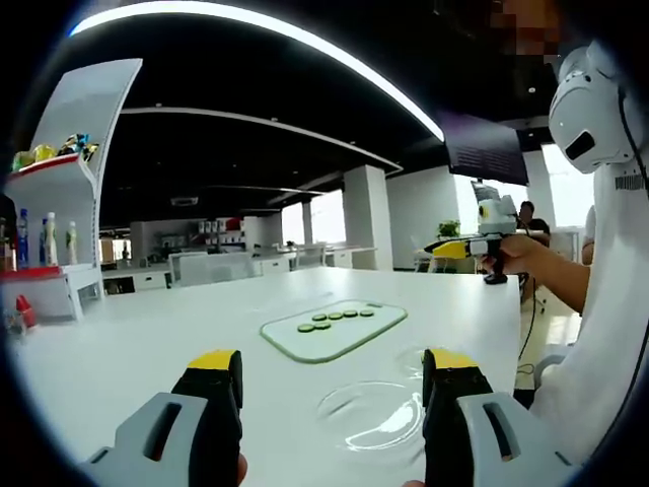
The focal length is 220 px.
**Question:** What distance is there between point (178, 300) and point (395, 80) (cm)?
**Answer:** They're about 294.1 centimetres apart.

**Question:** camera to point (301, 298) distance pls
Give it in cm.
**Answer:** The camera is 65.4 centimetres from point (301, 298).

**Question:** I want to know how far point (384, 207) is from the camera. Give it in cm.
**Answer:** 494.9 centimetres.

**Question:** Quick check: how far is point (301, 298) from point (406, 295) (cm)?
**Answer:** Around 31.9 centimetres.

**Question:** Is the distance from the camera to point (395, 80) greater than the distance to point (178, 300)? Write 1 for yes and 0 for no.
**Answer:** 1

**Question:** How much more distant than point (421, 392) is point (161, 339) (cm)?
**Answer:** 12.4 centimetres behind.

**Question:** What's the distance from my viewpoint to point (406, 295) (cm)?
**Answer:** Depth: 59.6 centimetres.

